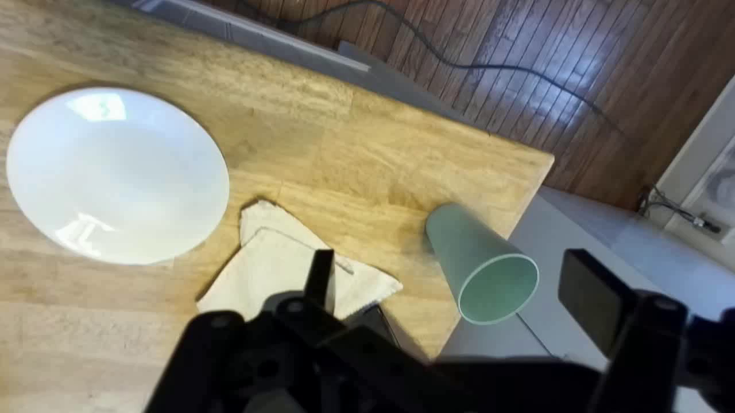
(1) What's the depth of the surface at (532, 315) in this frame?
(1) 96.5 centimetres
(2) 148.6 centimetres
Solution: 2
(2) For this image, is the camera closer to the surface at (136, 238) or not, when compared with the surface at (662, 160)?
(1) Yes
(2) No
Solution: 1
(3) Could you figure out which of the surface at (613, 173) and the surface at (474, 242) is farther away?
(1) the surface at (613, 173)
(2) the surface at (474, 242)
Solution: 1
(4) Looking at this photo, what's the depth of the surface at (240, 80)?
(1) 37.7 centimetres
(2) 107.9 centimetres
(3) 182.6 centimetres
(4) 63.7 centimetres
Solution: 1
